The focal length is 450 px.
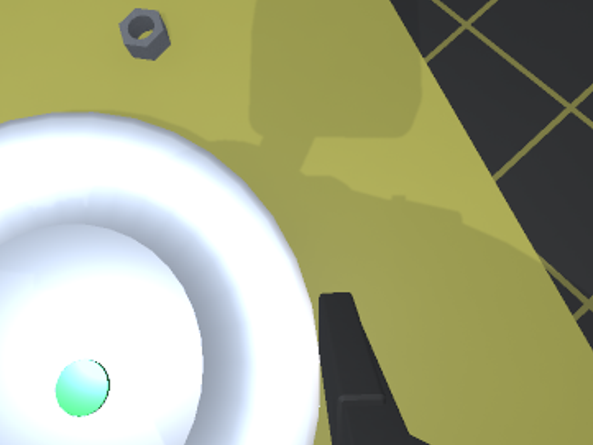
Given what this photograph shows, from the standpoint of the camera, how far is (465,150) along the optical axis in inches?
7.52

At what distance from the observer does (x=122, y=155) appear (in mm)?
187

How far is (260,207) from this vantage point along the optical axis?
17.2 cm

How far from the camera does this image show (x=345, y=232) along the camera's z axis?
0.185 m

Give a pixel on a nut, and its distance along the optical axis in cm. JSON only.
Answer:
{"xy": [140, 27], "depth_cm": 21.6}

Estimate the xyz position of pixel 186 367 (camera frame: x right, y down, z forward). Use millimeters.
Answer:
(-43, 57, 171)

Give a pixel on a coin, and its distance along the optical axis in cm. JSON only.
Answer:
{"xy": [82, 388], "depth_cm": 16.9}

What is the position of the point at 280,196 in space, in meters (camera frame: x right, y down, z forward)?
(-0.007, -0.011, 0.192)

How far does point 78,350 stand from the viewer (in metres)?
0.175

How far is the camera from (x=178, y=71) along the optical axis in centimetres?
21.2

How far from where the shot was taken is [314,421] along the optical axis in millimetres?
150

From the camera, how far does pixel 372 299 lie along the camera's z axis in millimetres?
177
